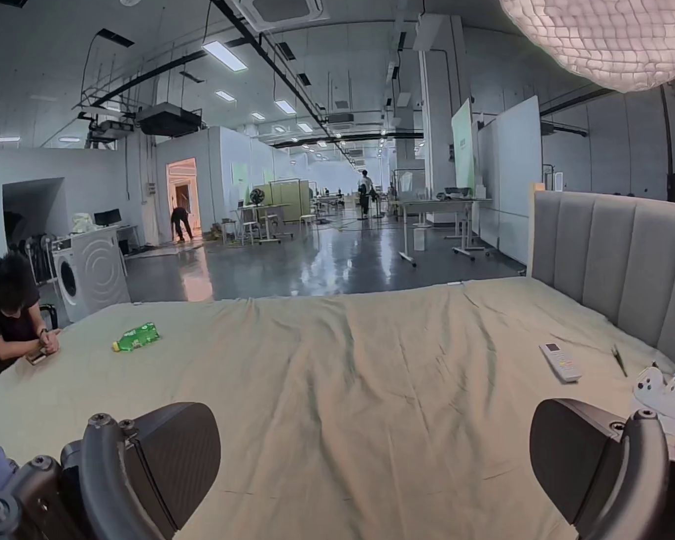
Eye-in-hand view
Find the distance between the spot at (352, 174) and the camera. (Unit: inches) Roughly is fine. 280in
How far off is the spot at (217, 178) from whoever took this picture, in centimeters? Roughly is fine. 661cm
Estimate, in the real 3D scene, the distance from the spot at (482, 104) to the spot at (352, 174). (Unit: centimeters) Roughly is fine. 392cm
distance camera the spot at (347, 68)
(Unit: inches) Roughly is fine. 248in
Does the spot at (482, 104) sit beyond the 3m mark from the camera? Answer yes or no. yes
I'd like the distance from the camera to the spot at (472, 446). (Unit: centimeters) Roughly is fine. 33cm
